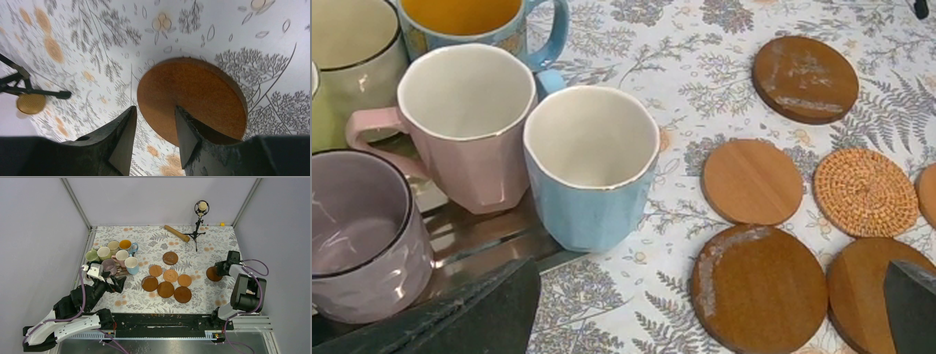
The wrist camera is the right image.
Is the shiny metal tray at (476, 241) less than 84 cm away from where the picture was taken?
A) Yes B) No
A)
How far does the camera sit from the spot at pixel (823, 300)?
A) 44.4 cm B) 67.4 cm
A)
I'd like the distance from the camera to the spot at pixel (644, 6).
A) 98.7 cm B) 154.8 cm C) 62.9 cm
C)
